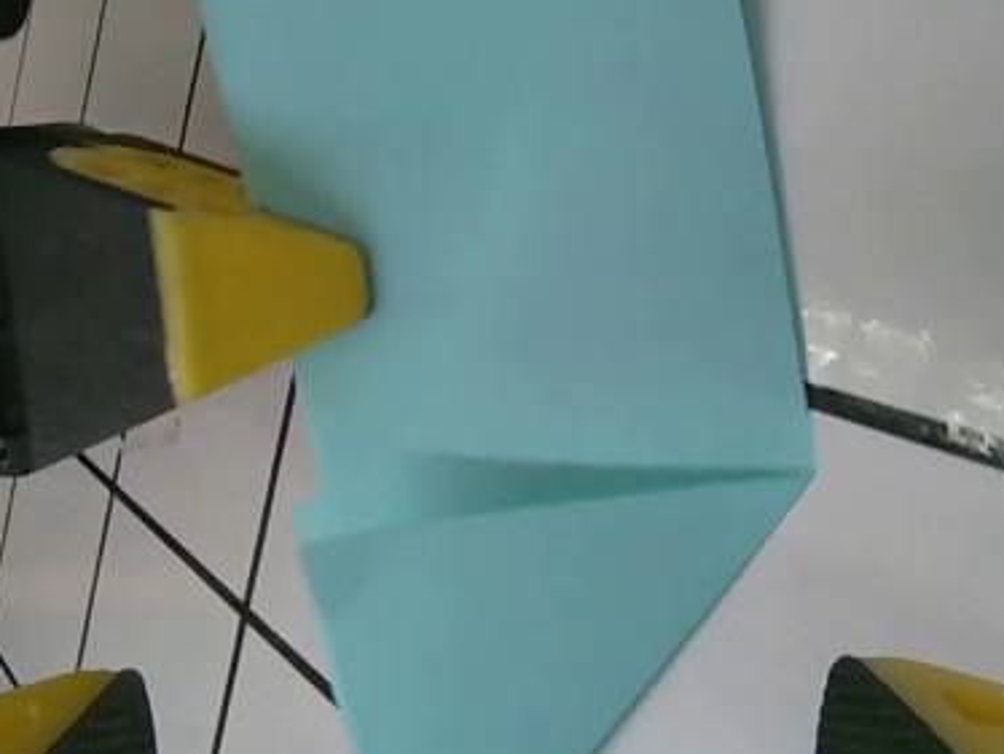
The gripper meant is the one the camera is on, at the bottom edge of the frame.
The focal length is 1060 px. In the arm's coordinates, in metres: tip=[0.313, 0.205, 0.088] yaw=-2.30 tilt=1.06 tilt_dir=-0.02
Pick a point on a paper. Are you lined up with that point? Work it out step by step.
Paper: pixel (497, 89)
Going straight down, the gripper lands at: (926, 677)
Offset right in the picture ≈ -0.048 m
Offset up in the picture ≈ 0.096 m
Picture right, in the arm's axes = (cos(yaw), sin(yaw)) = (cos(-2.30), sin(-2.30)) = (-0.666, -0.746)
Picture up, in the arm's axes = (-sin(yaw), cos(yaw)) = (0.746, -0.666)
Move = offset right × picture right + offset up × picture up = -0.048 × (-0.666, -0.746) + 0.096 × (0.746, -0.666) = (0.104, -0.028) m
Goal = tip + move = (0.313, 0.205) + (0.104, -0.028) = (0.417, 0.177) m
Length of the move = √(0.104² + (-0.028)²) = 0.108 m
Lined up (within 0.02 m)? 0.108 ≥ 0.02, so no
